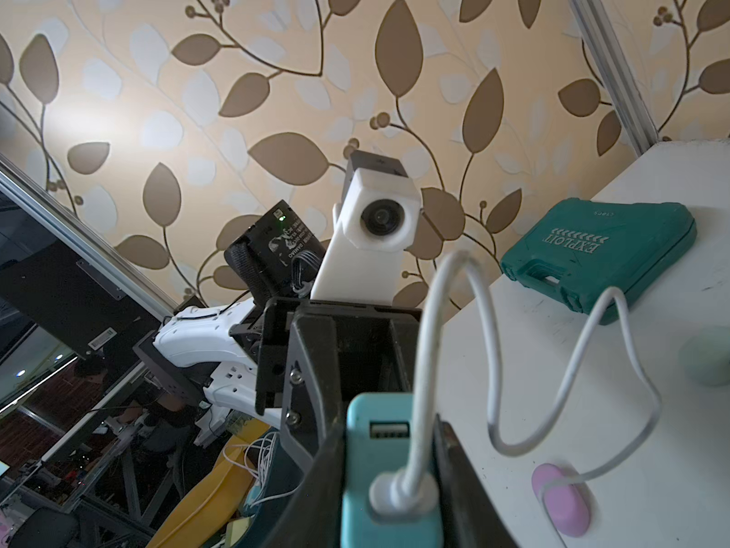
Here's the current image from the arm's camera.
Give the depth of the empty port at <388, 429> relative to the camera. 8.9 cm
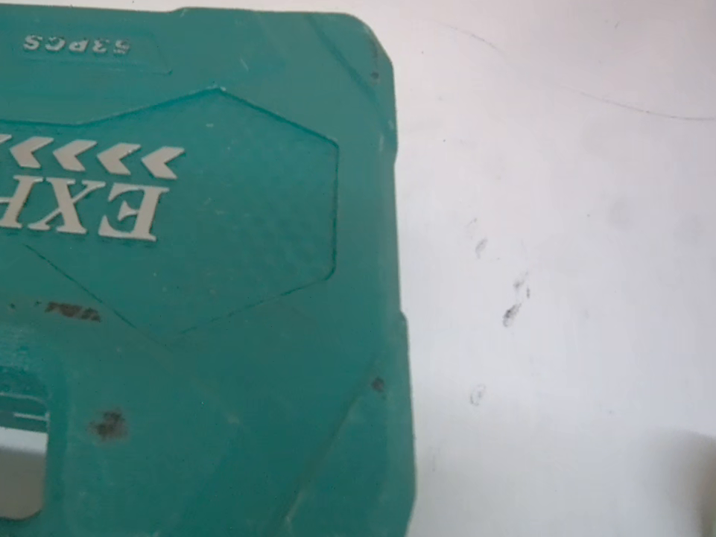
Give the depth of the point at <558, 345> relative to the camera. 19.7 cm
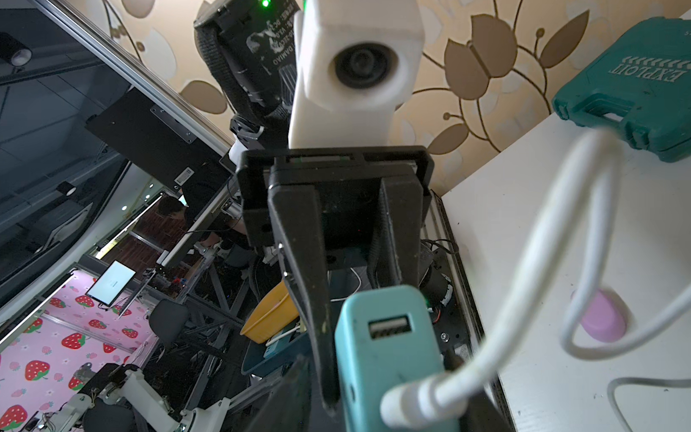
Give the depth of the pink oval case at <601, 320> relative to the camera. 29.9 cm
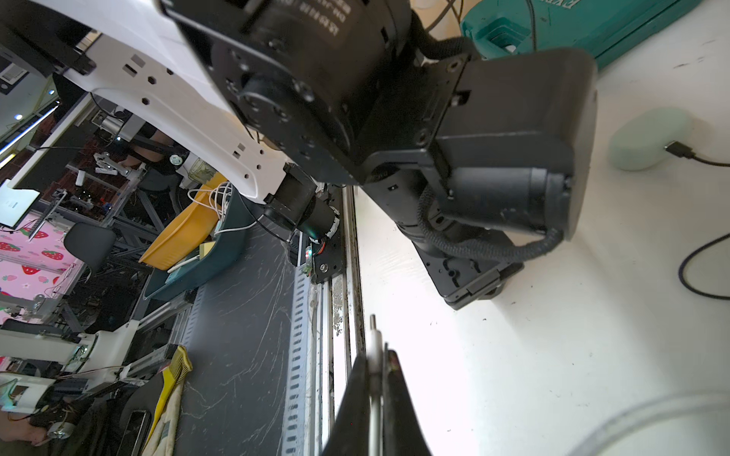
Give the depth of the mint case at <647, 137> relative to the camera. 25.0 cm
